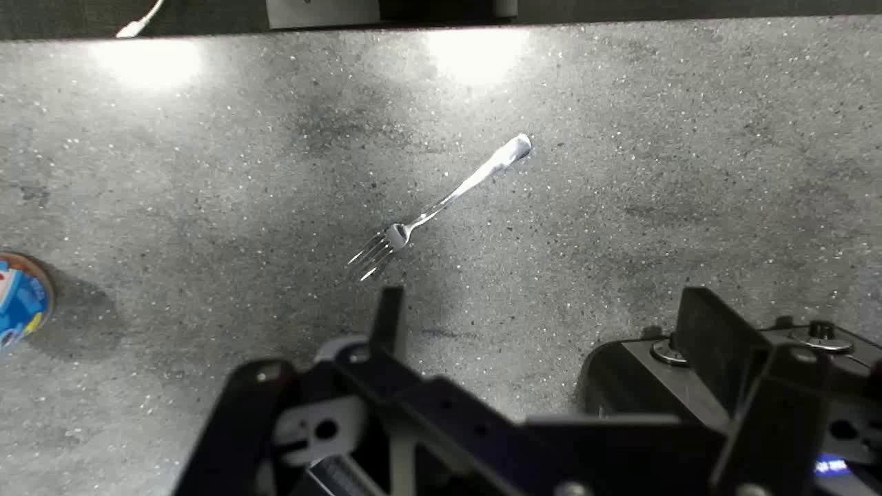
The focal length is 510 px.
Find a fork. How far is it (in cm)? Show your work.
Location: (390, 240)
Endpoints: (350, 272), (527, 136)
Apparent size = √((527 - 350)² + (272 - 136)²) = 223 px
Actual size ≈ 20.0 cm
Depth = focal length · actual size / apparent size = 510 · 20.0 / 223 = 45.7 cm
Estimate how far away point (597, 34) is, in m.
0.435
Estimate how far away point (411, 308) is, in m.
0.478
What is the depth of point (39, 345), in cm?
44.4
